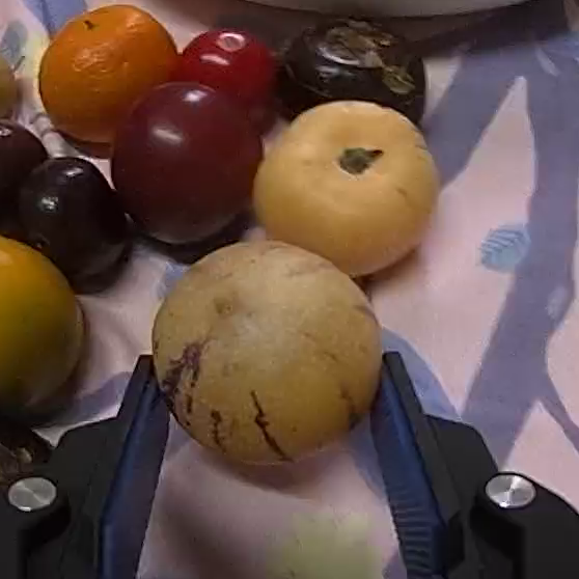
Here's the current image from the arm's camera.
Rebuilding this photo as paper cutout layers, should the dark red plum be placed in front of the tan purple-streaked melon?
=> no
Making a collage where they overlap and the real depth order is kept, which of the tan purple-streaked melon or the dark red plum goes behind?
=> the dark red plum
